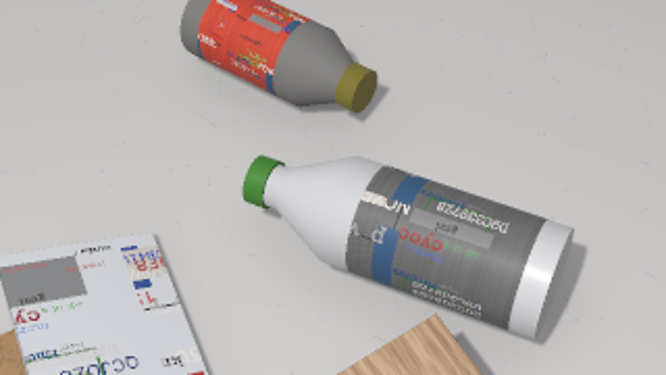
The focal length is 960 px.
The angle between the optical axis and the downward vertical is 35 deg.
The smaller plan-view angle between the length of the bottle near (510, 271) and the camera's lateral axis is 26 deg.
